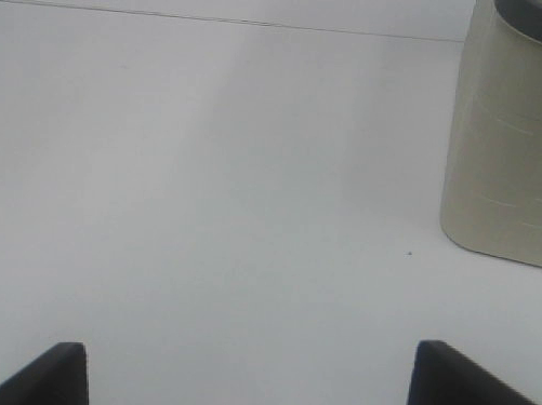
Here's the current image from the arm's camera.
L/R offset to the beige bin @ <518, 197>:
21 centimeters to the right
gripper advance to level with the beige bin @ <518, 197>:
28 centimeters
